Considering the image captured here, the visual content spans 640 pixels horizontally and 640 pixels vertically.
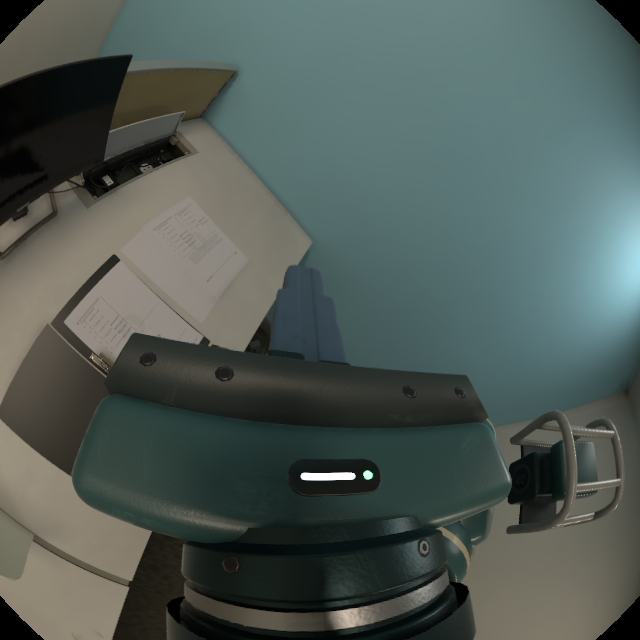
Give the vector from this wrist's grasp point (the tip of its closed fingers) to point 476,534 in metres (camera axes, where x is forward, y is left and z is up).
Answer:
(0.101, -0.265, -0.372)

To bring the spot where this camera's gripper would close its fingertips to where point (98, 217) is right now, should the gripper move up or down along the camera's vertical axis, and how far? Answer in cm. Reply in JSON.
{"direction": "up", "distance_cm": 23.8}

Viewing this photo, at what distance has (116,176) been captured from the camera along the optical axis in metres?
0.54

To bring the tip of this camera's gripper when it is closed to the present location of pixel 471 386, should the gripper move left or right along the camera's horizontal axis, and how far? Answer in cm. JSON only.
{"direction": "right", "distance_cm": 6.4}

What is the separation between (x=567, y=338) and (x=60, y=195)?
222.9cm

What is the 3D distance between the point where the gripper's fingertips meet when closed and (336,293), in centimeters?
116.9

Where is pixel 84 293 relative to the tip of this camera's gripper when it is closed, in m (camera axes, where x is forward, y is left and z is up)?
(0.243, 0.514, 0.036)

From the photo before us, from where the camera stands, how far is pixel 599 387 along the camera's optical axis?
1083mm

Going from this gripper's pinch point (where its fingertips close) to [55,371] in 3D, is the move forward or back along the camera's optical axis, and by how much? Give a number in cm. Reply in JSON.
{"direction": "forward", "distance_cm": 14.9}

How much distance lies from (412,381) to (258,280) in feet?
2.60

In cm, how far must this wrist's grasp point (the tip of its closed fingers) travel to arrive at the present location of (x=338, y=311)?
125.3

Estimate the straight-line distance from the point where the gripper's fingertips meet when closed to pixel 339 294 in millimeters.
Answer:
1169

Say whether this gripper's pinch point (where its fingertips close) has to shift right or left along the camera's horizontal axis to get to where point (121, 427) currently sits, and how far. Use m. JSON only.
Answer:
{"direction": "left", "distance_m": 0.029}

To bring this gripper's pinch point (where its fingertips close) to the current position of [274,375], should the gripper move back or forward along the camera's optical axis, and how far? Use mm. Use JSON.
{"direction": "back", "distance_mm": 89}

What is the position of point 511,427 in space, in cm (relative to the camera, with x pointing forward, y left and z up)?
(170.5, -173.6, -97.4)

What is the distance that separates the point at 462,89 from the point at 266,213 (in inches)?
34.44

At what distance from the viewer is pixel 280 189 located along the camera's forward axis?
38.52 inches

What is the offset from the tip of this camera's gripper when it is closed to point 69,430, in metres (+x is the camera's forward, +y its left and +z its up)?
(0.142, 0.485, -0.242)

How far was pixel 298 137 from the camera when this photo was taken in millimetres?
794

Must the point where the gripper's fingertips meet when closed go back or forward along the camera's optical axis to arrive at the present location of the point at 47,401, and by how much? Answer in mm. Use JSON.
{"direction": "forward", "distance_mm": 121}
